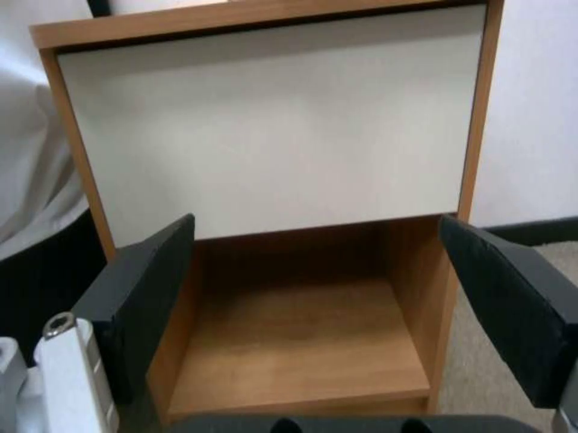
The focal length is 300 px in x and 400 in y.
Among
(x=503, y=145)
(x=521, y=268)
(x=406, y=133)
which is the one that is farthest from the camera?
(x=503, y=145)

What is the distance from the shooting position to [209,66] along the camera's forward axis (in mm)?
241

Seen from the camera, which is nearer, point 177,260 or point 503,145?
point 177,260

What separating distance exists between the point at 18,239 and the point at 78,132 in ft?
0.32

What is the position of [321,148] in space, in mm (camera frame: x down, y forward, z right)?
(-47, 269, 30)

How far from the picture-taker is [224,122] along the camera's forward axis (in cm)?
25.8

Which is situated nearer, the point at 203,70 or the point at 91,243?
the point at 203,70

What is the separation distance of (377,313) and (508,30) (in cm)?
46.1

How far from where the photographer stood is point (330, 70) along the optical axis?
0.803ft

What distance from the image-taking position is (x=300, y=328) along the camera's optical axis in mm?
496

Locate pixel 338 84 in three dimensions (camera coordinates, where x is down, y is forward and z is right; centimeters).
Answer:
(-8.4, 24.9, 4.2)

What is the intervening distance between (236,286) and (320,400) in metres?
0.24

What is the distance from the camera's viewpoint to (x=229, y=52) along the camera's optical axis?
23.7 cm

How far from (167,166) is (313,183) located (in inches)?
5.39

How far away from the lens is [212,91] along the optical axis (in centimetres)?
24.9

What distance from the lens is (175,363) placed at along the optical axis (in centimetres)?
44.3

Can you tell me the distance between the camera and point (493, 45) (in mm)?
243

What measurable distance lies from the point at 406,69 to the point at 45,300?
379mm

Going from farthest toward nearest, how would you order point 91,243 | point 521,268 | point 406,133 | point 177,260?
point 91,243, point 406,133, point 177,260, point 521,268

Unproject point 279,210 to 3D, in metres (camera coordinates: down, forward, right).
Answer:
(-0.004, 0.290, -0.009)

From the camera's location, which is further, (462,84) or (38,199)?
(38,199)

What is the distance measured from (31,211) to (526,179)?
85.5cm

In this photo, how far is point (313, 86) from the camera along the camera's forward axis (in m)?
0.25
